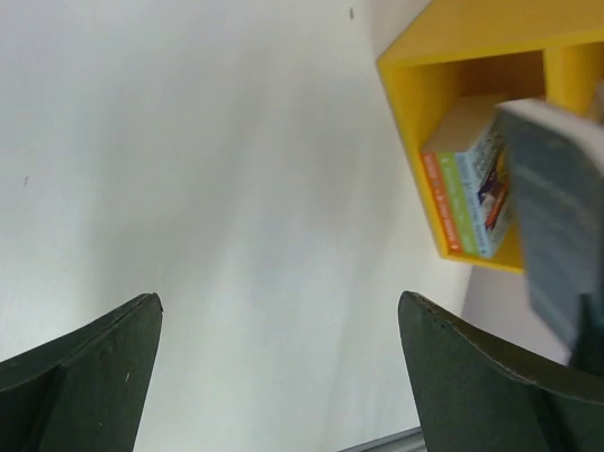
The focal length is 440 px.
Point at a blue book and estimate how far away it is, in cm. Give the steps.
Pixel: (568, 160)
Endpoints: (560, 109), (595, 325)
Apparent size = sqrt((595 - 560)^2 + (325 - 109)^2) = 219 px
True size: about 13.4 cm
Depth = focal length * true size / apparent size = 440 * 13.4 / 219 = 26.9 cm
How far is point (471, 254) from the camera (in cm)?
67.0
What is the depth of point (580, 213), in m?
0.255
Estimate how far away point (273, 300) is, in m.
0.467
